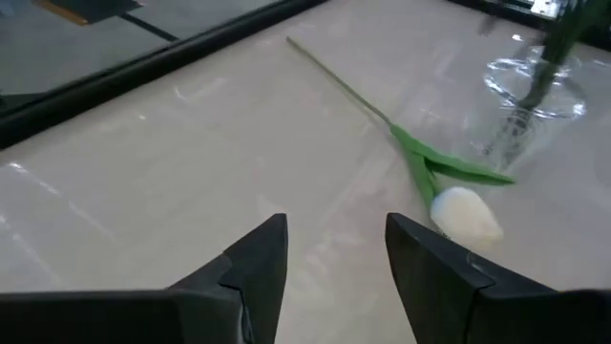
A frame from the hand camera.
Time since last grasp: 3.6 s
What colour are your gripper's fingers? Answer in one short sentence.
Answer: My gripper's fingers are black.
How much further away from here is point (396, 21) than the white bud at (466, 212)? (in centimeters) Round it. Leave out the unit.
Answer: 28
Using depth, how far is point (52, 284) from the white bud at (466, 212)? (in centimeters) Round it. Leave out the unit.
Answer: 25
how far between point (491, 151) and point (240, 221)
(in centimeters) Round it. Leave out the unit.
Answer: 20
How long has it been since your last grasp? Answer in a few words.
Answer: 3.6 seconds
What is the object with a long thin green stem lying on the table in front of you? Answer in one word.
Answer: Flower
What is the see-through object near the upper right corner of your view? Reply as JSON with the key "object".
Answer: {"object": "glass vase"}
